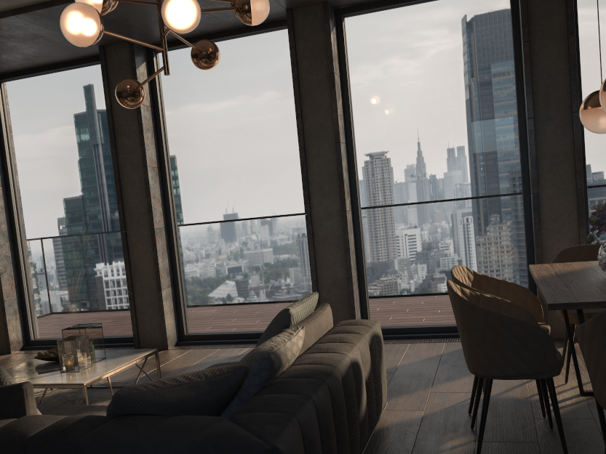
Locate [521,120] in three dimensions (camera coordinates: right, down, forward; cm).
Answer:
(183, -88, 549)

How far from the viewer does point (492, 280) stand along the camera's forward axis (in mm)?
3976

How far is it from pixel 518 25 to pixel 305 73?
181cm

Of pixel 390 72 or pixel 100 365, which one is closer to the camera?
pixel 100 365

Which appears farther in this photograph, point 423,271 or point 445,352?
point 423,271

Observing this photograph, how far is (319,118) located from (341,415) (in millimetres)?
3595

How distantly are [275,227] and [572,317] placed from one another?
2968 millimetres

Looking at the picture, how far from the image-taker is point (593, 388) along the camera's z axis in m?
2.51

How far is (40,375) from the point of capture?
4200 mm

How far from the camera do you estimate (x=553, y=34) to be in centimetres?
519

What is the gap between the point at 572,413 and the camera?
3520 mm

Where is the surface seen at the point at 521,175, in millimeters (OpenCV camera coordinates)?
(1854, -435, 5553)

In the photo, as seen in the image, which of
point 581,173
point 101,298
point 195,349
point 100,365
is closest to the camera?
point 100,365

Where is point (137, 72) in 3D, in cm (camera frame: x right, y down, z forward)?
(-158, -148, 620)

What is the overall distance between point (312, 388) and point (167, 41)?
4837 mm

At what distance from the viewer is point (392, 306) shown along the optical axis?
5.92 metres

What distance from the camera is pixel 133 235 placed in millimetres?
6331

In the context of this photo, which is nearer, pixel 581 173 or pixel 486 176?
pixel 581 173

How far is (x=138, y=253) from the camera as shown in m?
6.33

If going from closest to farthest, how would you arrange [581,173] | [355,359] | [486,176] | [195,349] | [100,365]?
[355,359], [100,365], [581,173], [486,176], [195,349]

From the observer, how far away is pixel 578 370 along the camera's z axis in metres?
3.81

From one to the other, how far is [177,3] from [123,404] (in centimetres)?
189

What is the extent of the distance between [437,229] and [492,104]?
3.81 ft
